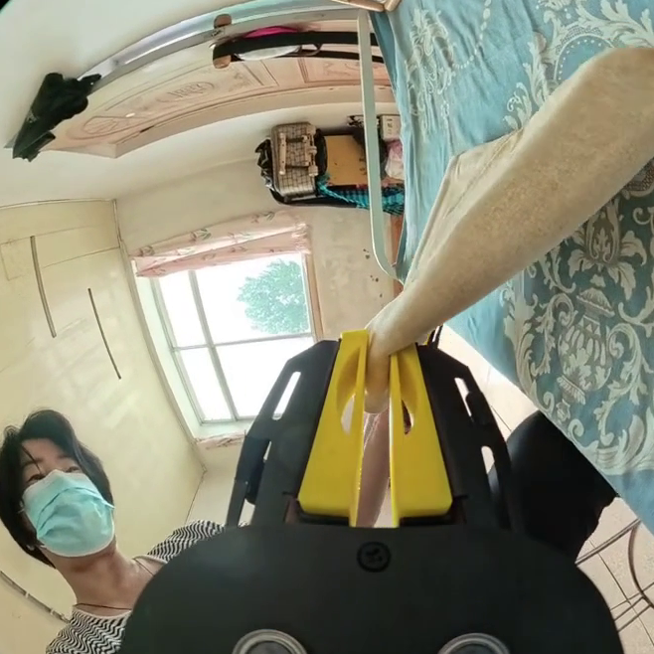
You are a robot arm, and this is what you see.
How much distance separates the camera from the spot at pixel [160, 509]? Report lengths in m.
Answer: 2.636 m
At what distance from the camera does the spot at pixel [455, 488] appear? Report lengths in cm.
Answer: 5.6 cm
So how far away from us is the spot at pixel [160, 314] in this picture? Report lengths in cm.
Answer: 321.3 cm
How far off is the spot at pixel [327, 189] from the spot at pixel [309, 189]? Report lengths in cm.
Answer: 13.6 cm
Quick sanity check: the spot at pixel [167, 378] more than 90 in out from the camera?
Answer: Yes
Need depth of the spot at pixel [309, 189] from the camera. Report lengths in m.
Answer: 1.796 m
